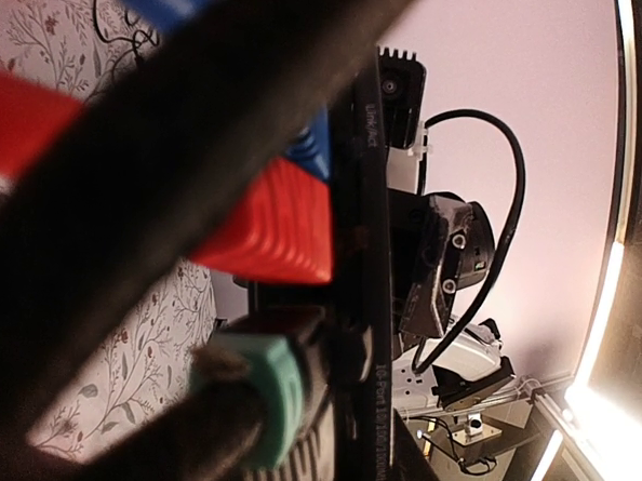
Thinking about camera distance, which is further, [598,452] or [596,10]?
[596,10]

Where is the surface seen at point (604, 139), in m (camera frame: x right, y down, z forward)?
(0.669, -0.235, 0.668)

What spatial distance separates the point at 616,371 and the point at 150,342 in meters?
2.93

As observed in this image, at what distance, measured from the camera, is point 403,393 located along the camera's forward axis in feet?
1.50

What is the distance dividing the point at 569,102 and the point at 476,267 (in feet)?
2.14

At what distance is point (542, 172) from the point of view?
26.77 inches

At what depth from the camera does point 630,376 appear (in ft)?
5.86

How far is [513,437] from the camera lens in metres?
0.73

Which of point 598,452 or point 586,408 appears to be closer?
point 598,452

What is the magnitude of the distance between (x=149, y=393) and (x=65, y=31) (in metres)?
0.32

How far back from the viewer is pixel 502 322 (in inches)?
30.60

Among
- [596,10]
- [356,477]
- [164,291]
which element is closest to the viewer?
[356,477]

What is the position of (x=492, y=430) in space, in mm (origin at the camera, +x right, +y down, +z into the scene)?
(440, 494, 796)

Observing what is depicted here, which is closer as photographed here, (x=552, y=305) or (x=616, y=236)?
(x=552, y=305)

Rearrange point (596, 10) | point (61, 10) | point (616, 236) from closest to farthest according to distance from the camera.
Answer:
point (61, 10) → point (596, 10) → point (616, 236)

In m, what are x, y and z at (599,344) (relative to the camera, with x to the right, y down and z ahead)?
(1.726, 0.655, 1.777)

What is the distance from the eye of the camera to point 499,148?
66.1 centimetres

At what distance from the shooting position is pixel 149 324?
0.34 m

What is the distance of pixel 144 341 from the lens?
0.32 m

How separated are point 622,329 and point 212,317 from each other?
2690 mm

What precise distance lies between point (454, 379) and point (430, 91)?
0.49 meters

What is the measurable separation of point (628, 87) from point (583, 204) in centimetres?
151.1

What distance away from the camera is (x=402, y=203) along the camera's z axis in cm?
17.9
